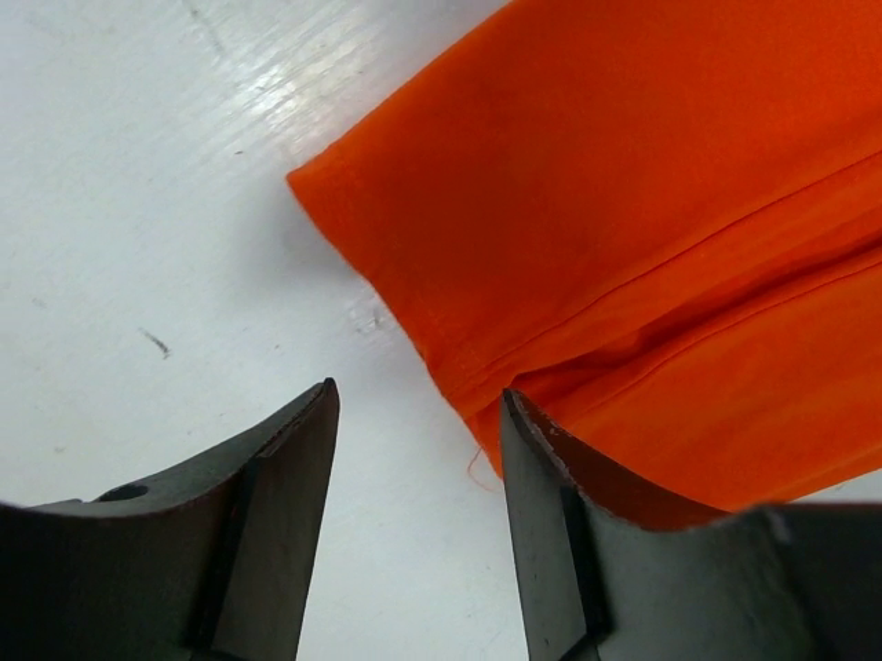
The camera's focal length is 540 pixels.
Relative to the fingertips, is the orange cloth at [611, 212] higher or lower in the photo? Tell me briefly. In the photo, the orange cloth at [611, 212] appears higher than the fingertips.
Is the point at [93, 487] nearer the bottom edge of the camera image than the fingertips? Yes.
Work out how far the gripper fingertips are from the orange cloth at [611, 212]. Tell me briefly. Distance from the fingertips to the orange cloth at [611, 212]: 8.1cm.
